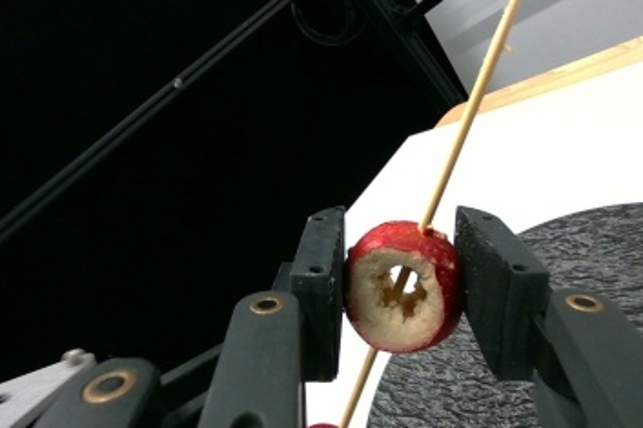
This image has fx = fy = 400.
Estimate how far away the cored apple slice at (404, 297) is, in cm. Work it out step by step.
Physical size ≈ 3.2 cm
Edge pixels: (404, 221), (404, 352)
Size in pixels = 352 − 221 = 131 px
Depth = focal length × physical size ÷ size in pixels = 400 × 3.2 ÷ 131 = 9.8 cm
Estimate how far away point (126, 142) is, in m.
1.154
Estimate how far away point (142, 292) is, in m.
1.196
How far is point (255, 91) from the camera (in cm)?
133.9
